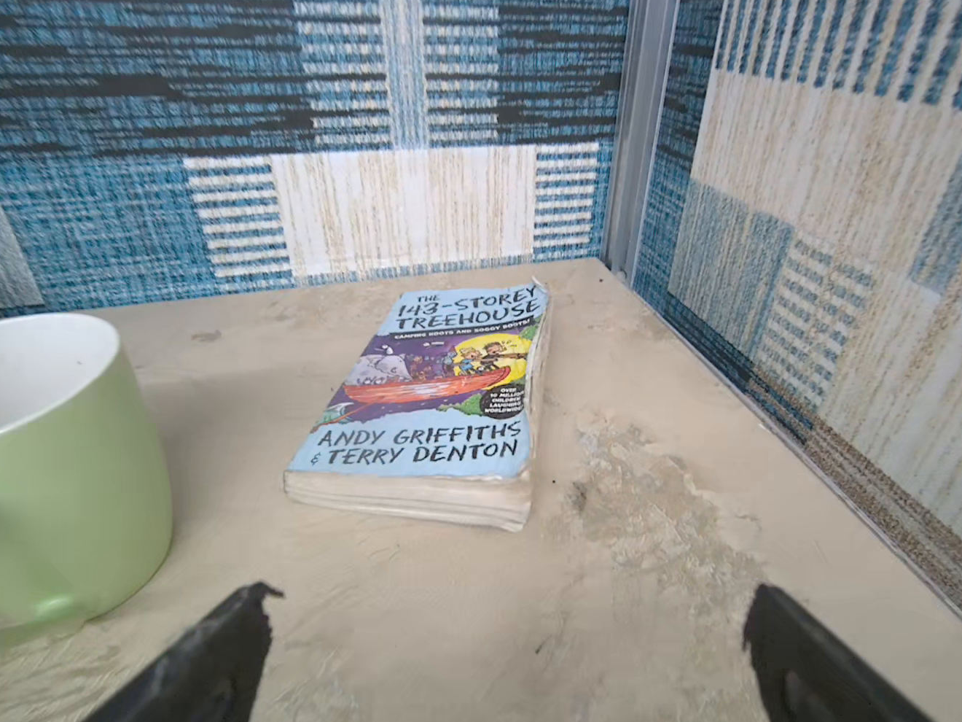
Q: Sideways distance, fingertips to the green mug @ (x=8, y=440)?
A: 16.3 cm left
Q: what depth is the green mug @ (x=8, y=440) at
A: 16.1 cm
